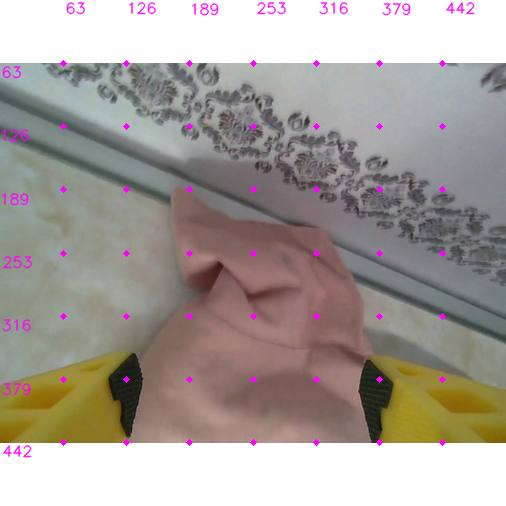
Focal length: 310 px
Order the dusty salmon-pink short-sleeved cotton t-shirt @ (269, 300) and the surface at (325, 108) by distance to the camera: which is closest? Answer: the surface at (325, 108)
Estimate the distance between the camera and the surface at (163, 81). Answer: 18.4 cm
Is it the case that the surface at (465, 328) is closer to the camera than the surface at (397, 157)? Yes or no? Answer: no
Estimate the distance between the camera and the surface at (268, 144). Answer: 21.2 cm
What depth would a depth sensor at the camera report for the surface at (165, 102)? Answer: 20.0 cm
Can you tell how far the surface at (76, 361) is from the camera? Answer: 20.7 cm
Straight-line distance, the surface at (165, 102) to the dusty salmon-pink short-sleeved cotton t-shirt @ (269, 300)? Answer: 15.5 cm
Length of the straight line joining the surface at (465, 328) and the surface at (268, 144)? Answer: 29.6 cm
